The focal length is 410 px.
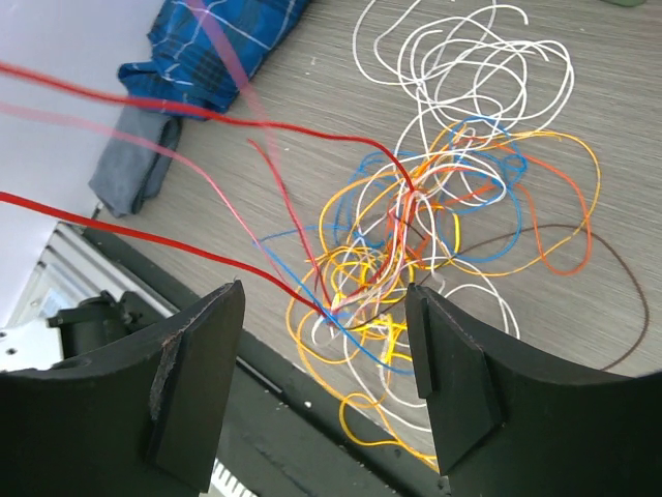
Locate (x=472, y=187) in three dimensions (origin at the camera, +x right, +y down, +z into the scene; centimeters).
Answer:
(14.0, -6.0, 40.5)

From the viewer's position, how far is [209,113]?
551 mm

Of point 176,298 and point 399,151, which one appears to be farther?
point 176,298

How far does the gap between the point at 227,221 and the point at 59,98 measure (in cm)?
32.1

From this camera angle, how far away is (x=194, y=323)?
0.102 meters

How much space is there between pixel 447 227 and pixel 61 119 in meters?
0.575

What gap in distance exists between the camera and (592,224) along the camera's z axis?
14.04 inches

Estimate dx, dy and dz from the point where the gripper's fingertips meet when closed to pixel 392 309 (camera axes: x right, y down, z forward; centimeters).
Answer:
(6.4, 4.5, 26.7)

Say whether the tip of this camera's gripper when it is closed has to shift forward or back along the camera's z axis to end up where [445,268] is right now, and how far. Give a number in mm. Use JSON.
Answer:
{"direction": "forward", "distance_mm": 252}

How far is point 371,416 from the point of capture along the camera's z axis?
40.5cm

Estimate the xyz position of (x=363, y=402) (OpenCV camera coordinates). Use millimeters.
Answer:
(32, 157, 412)

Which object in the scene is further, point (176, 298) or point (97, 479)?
point (176, 298)

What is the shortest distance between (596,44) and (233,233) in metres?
0.437

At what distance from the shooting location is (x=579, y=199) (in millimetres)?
364

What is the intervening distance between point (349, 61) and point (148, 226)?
0.356 meters

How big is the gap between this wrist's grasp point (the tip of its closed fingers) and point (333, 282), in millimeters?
299

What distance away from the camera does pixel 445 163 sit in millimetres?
419

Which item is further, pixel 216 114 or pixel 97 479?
pixel 216 114

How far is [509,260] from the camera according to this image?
14.92 inches

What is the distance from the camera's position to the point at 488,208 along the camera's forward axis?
395mm

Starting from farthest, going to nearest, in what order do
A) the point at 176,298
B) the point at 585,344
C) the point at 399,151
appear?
the point at 176,298 > the point at 399,151 > the point at 585,344

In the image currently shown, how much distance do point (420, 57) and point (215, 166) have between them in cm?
29.2

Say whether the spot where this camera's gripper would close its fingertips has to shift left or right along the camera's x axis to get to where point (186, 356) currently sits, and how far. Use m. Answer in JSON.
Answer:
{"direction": "left", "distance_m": 0.031}

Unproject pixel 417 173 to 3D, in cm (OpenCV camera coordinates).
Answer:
(9.0, -7.9, 43.0)

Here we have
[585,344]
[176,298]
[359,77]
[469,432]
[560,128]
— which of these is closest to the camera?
[469,432]

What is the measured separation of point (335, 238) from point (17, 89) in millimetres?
478

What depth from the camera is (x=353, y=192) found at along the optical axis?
1.498 feet
